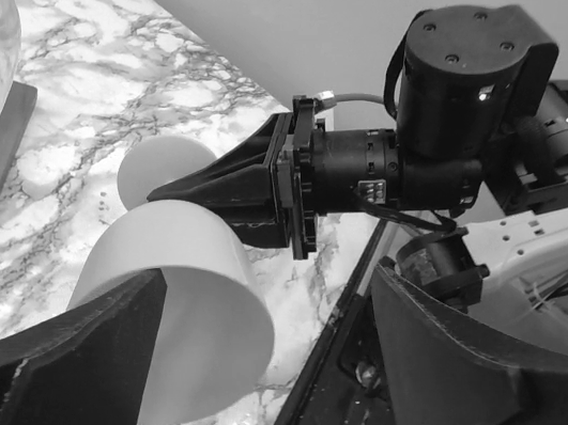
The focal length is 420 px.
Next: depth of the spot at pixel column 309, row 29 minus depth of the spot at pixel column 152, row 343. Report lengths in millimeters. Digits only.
528
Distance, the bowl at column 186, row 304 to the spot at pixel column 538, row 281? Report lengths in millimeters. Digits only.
684
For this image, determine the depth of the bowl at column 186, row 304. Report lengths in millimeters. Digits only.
201
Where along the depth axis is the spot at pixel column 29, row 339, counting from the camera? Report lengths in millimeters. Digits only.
84
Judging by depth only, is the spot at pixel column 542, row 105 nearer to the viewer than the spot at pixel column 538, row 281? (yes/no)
Yes
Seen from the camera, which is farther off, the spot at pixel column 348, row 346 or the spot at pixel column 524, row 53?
spot at pixel column 348, row 346
